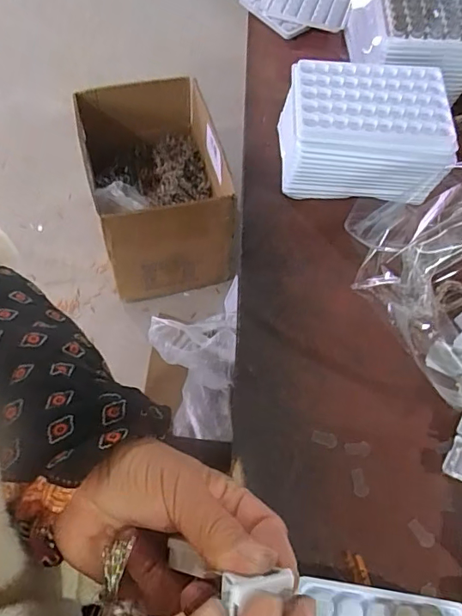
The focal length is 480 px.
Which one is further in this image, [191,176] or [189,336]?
[191,176]

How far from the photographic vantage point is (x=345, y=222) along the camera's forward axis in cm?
40.7

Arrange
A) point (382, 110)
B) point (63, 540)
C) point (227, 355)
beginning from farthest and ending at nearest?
point (227, 355)
point (382, 110)
point (63, 540)

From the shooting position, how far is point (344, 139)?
0.378 m

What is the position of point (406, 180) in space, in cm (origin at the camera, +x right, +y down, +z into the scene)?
(14.7, -10.7, 40.4)

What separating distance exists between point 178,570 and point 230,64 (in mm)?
1643

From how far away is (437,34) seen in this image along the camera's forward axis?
1.406 ft

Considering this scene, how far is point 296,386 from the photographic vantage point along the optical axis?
34.6 centimetres

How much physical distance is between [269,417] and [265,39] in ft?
1.440

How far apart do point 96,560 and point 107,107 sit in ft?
3.819

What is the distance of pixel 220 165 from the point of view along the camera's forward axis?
1.111 meters

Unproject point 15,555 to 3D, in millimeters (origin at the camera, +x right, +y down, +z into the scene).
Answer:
(-105, 121, 234)

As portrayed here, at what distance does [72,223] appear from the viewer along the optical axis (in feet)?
4.360

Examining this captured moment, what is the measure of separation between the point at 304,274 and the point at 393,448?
15.0 cm

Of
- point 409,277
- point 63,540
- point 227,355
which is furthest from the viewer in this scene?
point 227,355

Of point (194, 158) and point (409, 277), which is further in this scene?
point (194, 158)

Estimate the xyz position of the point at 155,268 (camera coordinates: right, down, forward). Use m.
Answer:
(-0.169, -0.089, 1.087)

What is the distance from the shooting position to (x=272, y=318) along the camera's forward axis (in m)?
0.372

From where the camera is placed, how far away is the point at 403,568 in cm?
29.6

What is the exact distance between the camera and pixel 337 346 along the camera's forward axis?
0.360 m

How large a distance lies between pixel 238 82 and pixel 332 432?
1.462 m

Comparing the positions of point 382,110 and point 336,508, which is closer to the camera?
point 336,508

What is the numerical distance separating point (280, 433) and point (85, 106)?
3.579 ft
